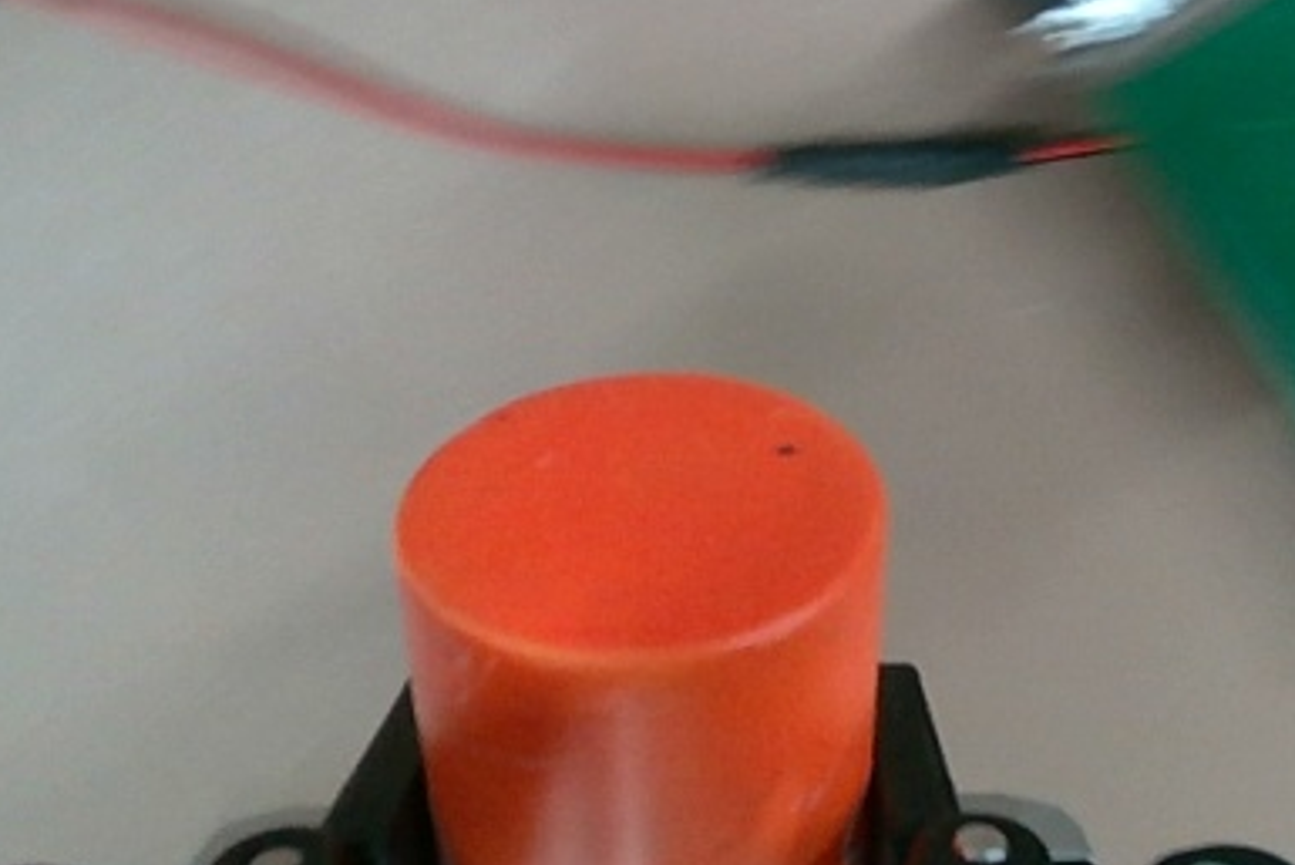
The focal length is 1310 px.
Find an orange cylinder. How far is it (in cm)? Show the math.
Position in the image: (644, 557)
Opposite edges: (415, 706), (872, 706)
Size in the image = 872 − 415 = 457 px
Physical size ≈ 4.1 cm
Distance from the camera = focal length × physical size ÷ size in the image = 1310 × 4.1 ÷ 457 = 11.8 cm
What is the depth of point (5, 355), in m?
0.338
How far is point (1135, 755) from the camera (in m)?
0.329
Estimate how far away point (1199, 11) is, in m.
0.213
